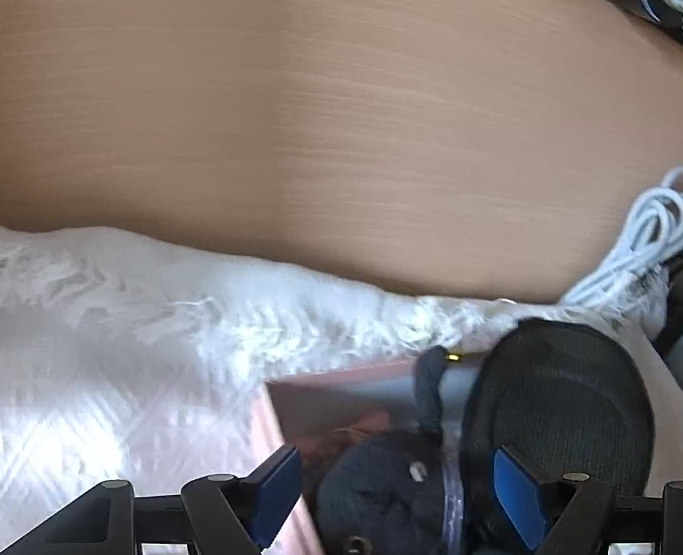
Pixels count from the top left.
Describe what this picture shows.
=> An open robot gripper hovers over a pink box with black fabric items in it, set on a white fringed cloth beside a wood-grain surface, with a coiled white cable on the right.
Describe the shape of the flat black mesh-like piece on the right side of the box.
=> It is a rounded oval.
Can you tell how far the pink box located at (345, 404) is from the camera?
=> around 271 mm
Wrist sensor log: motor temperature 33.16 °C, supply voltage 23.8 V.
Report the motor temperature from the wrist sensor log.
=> The motor temperature is 33.16 °C.
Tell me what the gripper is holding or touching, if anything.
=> The gripper's jaws are open around a black fabric item, but it doesn't appear to be gripping anything.
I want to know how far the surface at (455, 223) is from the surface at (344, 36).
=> around 150 mm
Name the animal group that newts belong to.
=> Amphibians
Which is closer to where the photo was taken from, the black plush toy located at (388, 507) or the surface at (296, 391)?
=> the black plush toy located at (388, 507)
